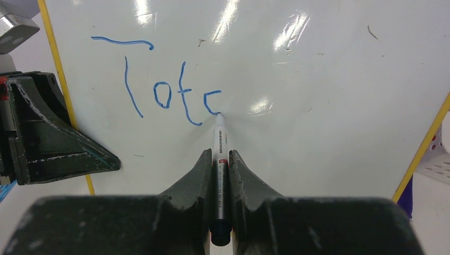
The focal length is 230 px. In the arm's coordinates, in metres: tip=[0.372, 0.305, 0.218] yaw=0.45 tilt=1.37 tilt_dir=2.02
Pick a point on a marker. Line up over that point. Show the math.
Marker: pixel (220, 154)
Spot straight below the gripper: (221, 154)
Offset right in the image ≈ 0.000 m
Offset up in the image ≈ -0.005 m
Image right, in the arm's axes = (cos(yaw), sin(yaw)) = (cos(0.45), sin(0.45)) = (0.900, 0.435)
Image up, in the arm's axes = (-sin(yaw), cos(yaw)) = (-0.435, 0.900)
Move = offset right × image right + offset up × image up = 0.000 × (0.900, 0.435) + (-0.005) × (-0.435, 0.900) = (0.002, -0.005) m
Goal = tip + move = (0.372, 0.305) + (0.002, -0.005) = (0.374, 0.300) m
Distance to move = √(0.002² + (-0.005)²) = 0.005 m
Already lined up (within 0.02 m)? 0.005 < 0.02, so yes
